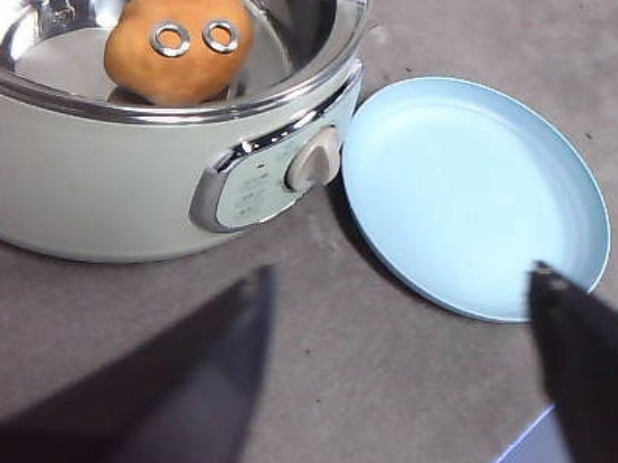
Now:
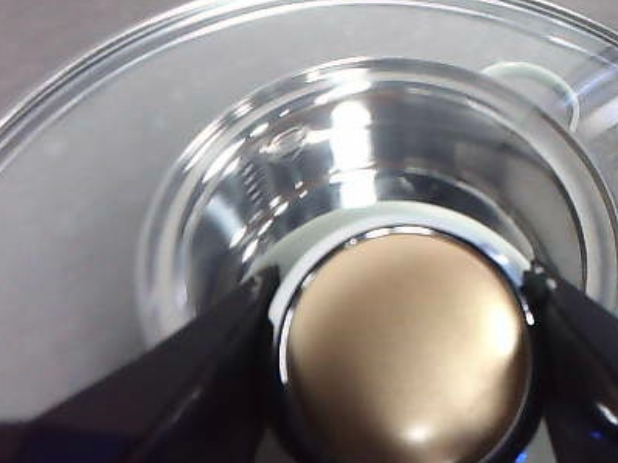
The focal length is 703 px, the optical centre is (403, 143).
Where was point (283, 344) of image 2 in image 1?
moved
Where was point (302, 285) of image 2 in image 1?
moved
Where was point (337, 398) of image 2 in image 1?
moved
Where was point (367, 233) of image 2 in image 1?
moved
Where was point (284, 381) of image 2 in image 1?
moved
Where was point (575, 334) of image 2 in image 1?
on the gripper
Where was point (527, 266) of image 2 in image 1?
moved
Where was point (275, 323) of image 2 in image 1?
moved
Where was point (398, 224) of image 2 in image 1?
moved
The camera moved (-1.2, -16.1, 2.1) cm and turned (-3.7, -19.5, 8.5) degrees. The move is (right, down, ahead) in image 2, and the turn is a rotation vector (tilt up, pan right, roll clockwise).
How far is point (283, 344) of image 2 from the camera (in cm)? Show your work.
In image 1: it moved, so can't triangulate
Depth by eye ≈ 10.8 cm
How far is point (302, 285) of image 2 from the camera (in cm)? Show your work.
In image 1: it moved, so can't triangulate
Depth by eye ≈ 10.9 cm
